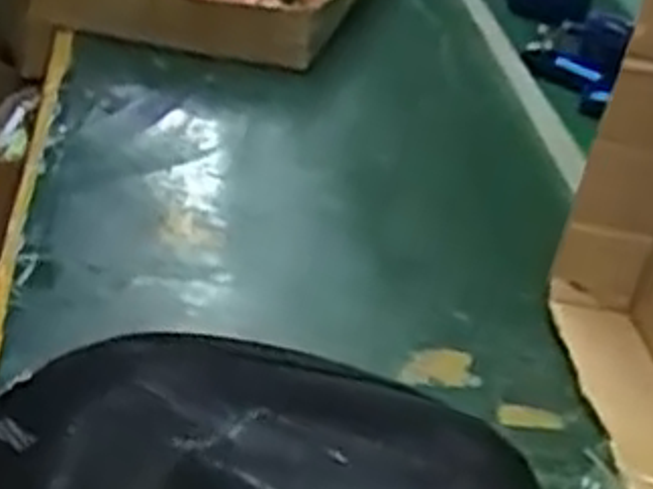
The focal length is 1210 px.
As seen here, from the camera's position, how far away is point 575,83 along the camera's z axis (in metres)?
1.112

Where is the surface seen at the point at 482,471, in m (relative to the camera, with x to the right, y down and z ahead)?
(0.068, 0.100, 0.536)

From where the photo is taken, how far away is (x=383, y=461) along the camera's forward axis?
0.533 m

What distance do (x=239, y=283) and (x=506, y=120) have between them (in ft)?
1.160

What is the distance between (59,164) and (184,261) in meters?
0.136

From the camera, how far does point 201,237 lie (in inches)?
31.73

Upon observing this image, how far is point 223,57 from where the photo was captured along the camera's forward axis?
1059 millimetres

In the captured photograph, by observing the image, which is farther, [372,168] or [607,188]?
[372,168]

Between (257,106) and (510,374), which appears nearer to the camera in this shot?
(510,374)

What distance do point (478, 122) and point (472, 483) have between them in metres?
0.519

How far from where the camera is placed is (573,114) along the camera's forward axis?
1.084 m

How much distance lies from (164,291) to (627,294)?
0.929ft

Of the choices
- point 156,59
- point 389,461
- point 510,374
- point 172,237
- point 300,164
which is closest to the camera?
point 389,461

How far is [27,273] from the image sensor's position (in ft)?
2.410

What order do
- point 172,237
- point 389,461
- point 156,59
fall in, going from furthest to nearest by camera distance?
point 156,59
point 172,237
point 389,461

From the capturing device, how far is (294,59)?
104.5 cm

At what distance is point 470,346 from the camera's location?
2.392 feet

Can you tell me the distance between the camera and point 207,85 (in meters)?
1.007

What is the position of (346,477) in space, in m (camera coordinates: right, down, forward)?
(0.009, 0.102, 0.528)

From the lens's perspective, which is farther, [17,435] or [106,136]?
[106,136]

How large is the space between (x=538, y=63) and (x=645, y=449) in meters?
0.545

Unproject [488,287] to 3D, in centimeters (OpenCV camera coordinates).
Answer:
(10.0, 2.7, 76.6)

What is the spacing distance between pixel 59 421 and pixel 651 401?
0.347m
